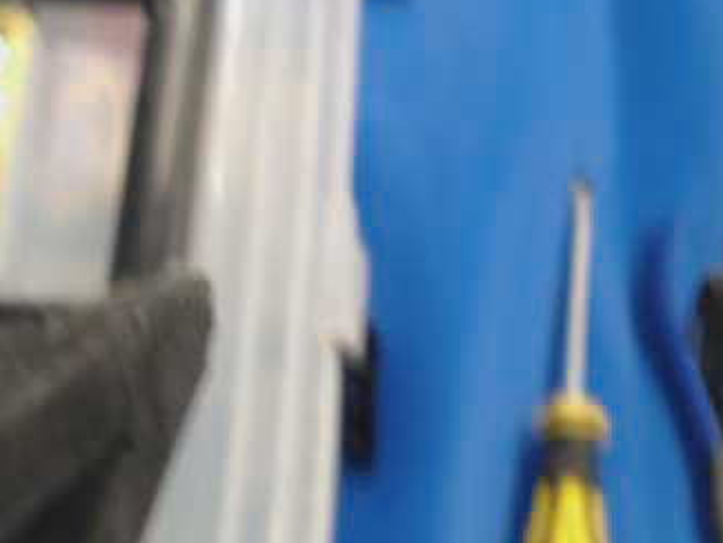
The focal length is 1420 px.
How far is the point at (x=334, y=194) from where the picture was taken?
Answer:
The z-distance from the camera to the point at (x=334, y=194) is 36.9 cm.
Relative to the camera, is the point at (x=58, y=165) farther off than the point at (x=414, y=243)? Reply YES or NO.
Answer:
NO
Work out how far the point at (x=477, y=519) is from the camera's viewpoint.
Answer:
From the viewpoint of this photo, the point at (x=477, y=519) is 46.2 cm away.
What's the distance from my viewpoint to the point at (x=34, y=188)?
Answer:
Relative to the camera, the point at (x=34, y=188) sits at a depth of 35.8 cm.
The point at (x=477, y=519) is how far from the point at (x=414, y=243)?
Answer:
Measured in 3D, the distance from the point at (x=414, y=243) to the point at (x=477, y=519) is 10.8 cm.
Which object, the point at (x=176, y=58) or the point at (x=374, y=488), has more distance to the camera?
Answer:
In terms of distance to the camera, between the point at (x=176, y=58) and the point at (x=374, y=488) the larger belongs to the point at (x=374, y=488).
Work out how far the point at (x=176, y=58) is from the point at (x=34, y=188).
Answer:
Straight-line distance, the point at (x=176, y=58) to the point at (x=34, y=188): 4.9 cm.
